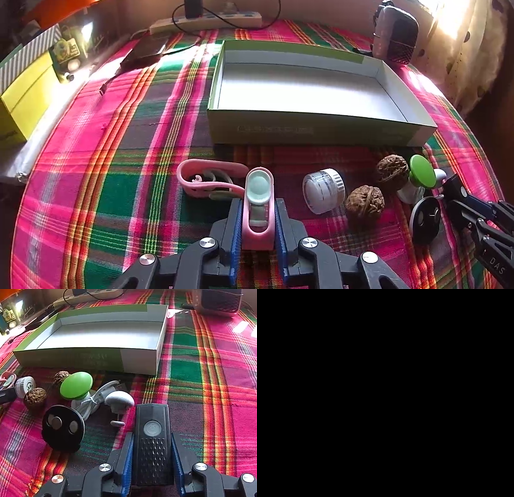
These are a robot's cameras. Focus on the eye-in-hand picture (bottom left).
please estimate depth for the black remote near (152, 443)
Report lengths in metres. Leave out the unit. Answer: 0.101
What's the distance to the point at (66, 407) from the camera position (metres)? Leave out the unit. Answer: 0.131
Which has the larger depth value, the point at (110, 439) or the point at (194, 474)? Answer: point at (110, 439)
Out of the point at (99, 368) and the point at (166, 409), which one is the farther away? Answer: point at (99, 368)
